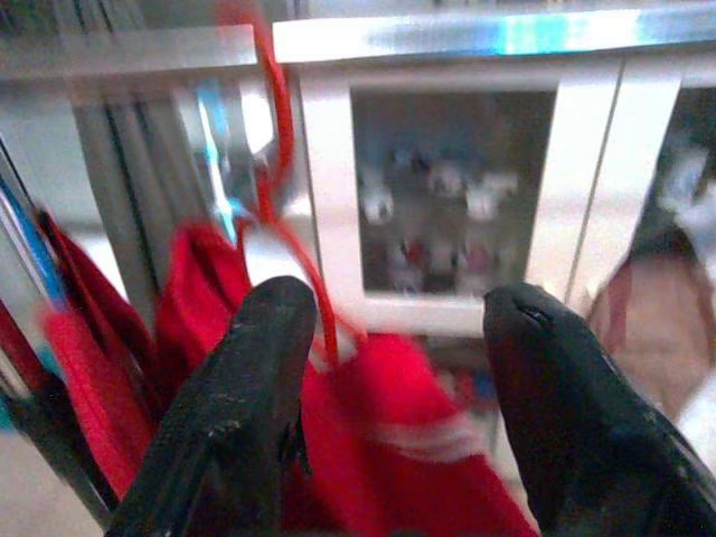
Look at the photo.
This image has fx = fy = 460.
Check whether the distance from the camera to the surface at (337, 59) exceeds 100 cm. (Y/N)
N.

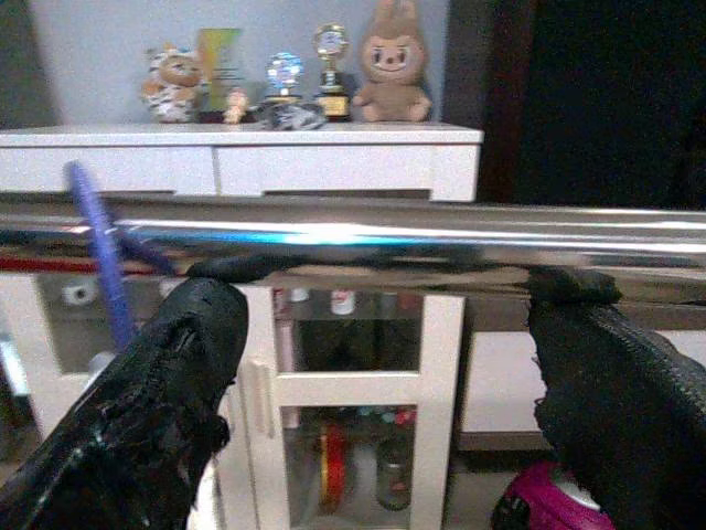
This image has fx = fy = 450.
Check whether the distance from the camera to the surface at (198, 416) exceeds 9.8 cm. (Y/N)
N.

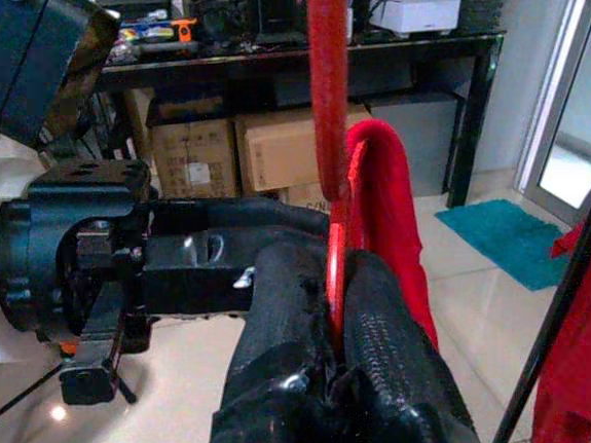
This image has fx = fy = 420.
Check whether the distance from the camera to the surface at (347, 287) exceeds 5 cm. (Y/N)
Y.

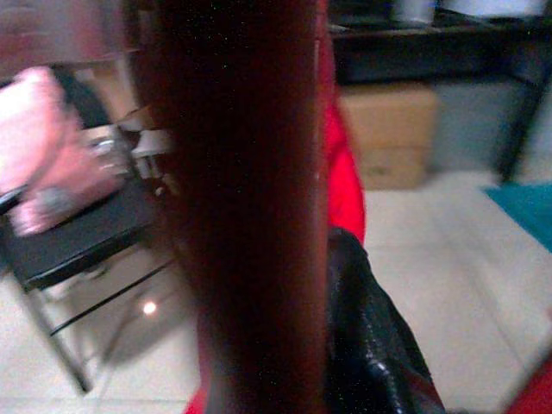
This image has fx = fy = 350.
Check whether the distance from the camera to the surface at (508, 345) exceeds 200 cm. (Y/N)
N.

